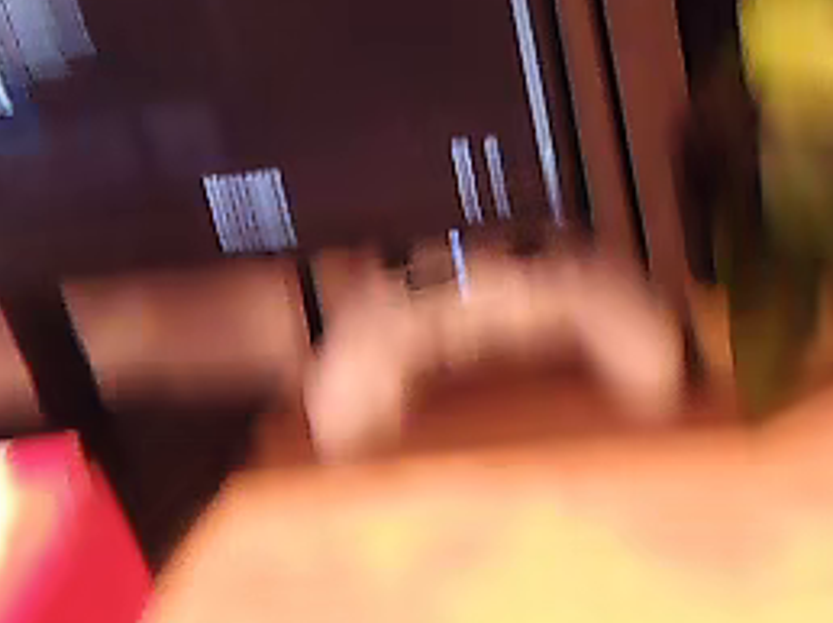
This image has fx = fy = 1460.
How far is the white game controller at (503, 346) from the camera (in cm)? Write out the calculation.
Physical span ≈ 15.2 cm
Opposite edges: (310, 369), (676, 326)
Span in the image = sqrt((676 - 310)^2 + (369 - 326)^2) = 369 px
Distance = focal length * physical span / span in the image = 1460 * 15.2 / 369 = 60.1 cm
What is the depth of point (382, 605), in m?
0.506
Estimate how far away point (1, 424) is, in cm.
69.0
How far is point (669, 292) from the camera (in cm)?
59.7
